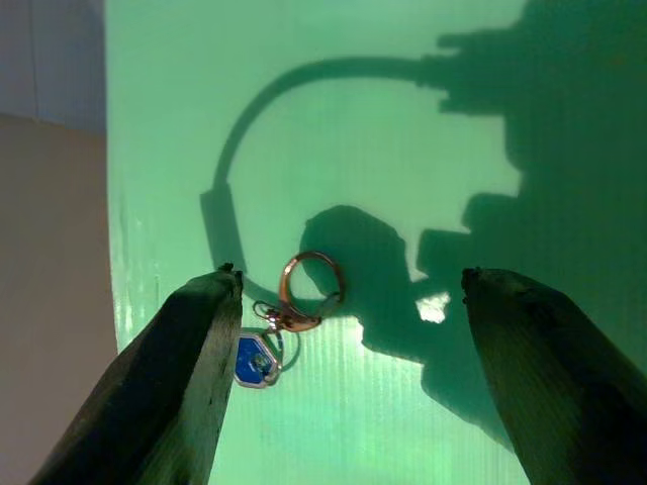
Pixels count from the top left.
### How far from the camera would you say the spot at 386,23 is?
4.5 inches

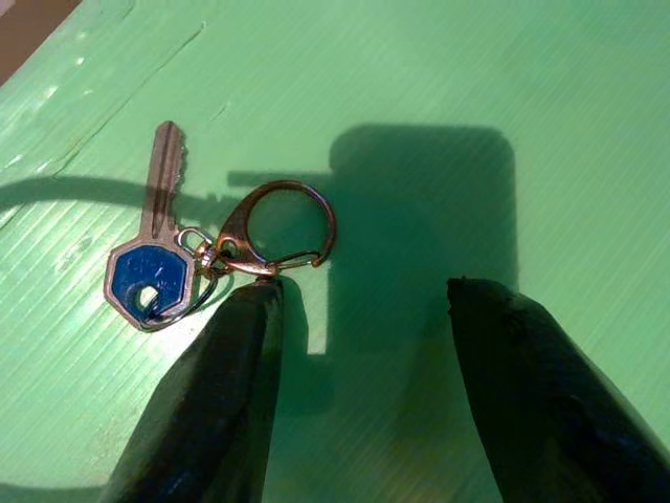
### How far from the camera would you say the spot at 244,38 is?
4.5 inches

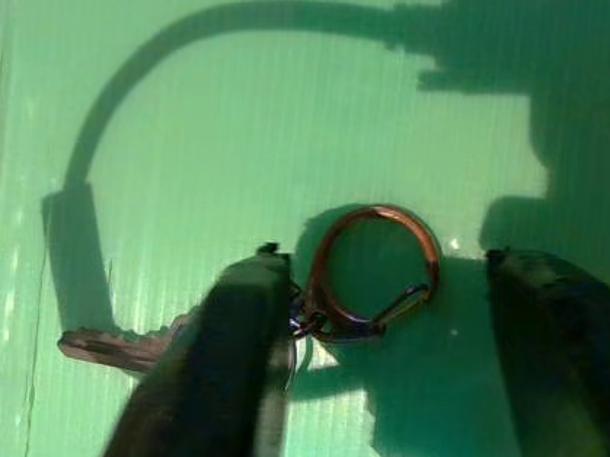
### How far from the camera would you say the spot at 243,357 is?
2.9 inches

